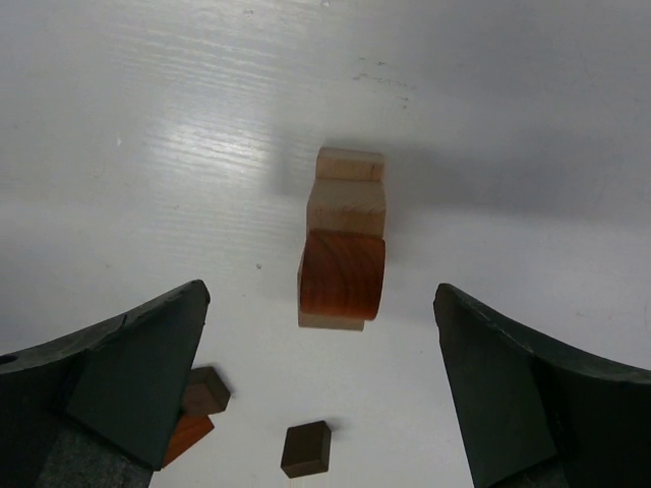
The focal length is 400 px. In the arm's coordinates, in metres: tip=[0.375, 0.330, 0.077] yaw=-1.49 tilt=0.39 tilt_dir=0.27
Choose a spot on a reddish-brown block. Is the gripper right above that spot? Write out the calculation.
Reddish-brown block: pixel (343, 275)
Spot straight below the gripper: (319, 290)
Error right in the picture ≈ 0.009 m
Error up in the picture ≈ 0.006 m
Picture right, in the arm's axes = (cos(yaw), sin(yaw)) = (cos(-1.49), sin(-1.49)) = (0.081, -0.997)
Picture up, in the arm's axes = (-sin(yaw), cos(yaw)) = (0.997, 0.081)
Move = error right · picture right + error up · picture up = 0.009 · (0.081, -0.997) + 0.006 · (0.997, 0.081) = (0.007, -0.008) m
New position = tip + move = (0.375, 0.330) + (0.007, -0.008) = (0.382, 0.322) m
Distance to move = √(0.007² + (-0.008)²) = 0.011 m
Lined up (within 0.02 m)? 0.011 < 0.02, so yes
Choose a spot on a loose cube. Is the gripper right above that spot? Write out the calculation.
Loose cube: pixel (306, 449)
Spot straight below the gripper: (319, 290)
Error right in the picture ≈ -0.018 m
Error up in the picture ≈ -0.161 m
Picture right, in the arm's axes = (cos(yaw), sin(yaw)) = (cos(-1.49), sin(-1.49)) = (0.081, -0.997)
Picture up, in the arm's axes = (-sin(yaw), cos(yaw)) = (0.997, 0.081)
Move = error right · picture right + error up · picture up = -0.018 · (0.081, -0.997) + (-0.161) · (0.997, 0.081) = (-0.162, 0.005) m
New position = tip + move = (0.375, 0.330) + (-0.162, 0.005) = (0.213, 0.335) m
Distance to move = √((-0.162)² + 0.005²) = 0.162 m
Lined up (within 0.02 m)? 0.162 ≥ 0.02, so no
